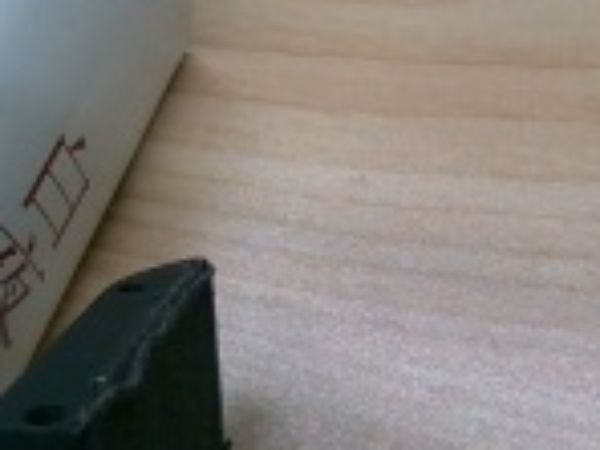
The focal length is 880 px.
Question: Depth of the point at (233,443) from the viewer?
Answer: The point at (233,443) sits 10.4 centimetres from the camera.

Question: How far does the camera sit from the point at (533,407)?
Answer: Relative to the camera, the point at (533,407) sits at a depth of 10.2 centimetres.

Question: Can you tell if the point at (492,38) is closer to the camera than the point at (46,306)?
Answer: No.

Question: How much is the distance from the point at (38,293) to the point at (492,38)?
Answer: Between the point at (38,293) and the point at (492,38), the distance is 7.6 centimetres.

Question: How far apart are the point at (46,306) and the point at (233,443) in real space, point to point?
Answer: The distance of the point at (46,306) from the point at (233,443) is about 2.7 centimetres.

